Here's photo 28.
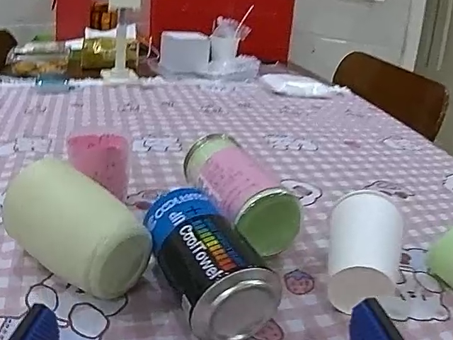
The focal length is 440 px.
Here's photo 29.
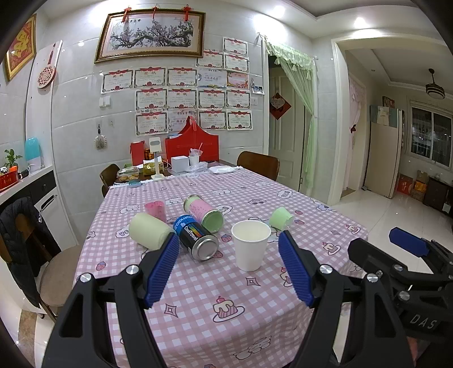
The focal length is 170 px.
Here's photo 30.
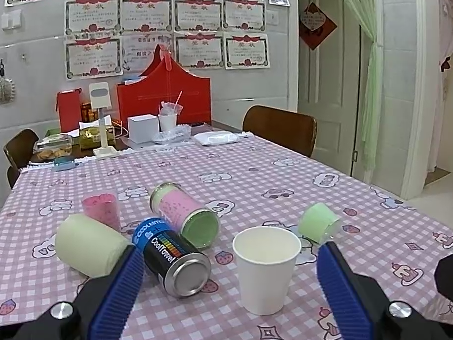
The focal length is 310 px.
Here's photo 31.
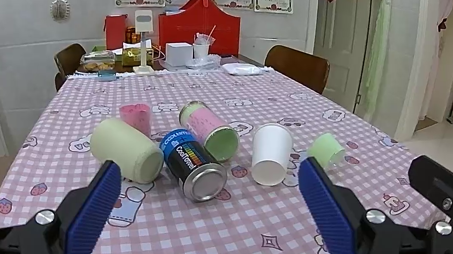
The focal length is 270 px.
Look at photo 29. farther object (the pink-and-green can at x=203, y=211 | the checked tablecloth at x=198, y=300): pink-and-green can
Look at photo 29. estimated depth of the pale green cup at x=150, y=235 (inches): 13.6
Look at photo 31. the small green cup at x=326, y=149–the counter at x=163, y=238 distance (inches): 11.6
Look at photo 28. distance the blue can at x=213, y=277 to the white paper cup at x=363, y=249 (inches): 4.9
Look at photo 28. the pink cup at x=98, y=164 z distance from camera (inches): 15.5
